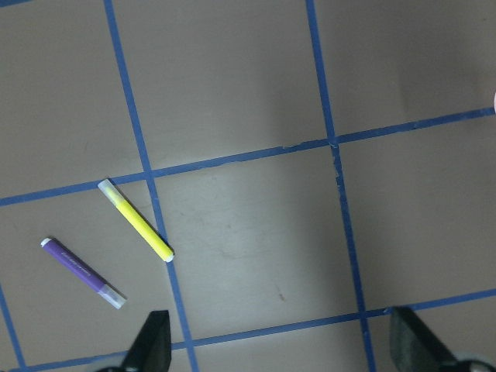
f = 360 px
The sideways correction needed to align the end effector with the purple pen at x=63, y=255 is 26.0 cm left.
The approach depth from the fingertips to the purple pen at x=63, y=255 is about 30.4 cm.
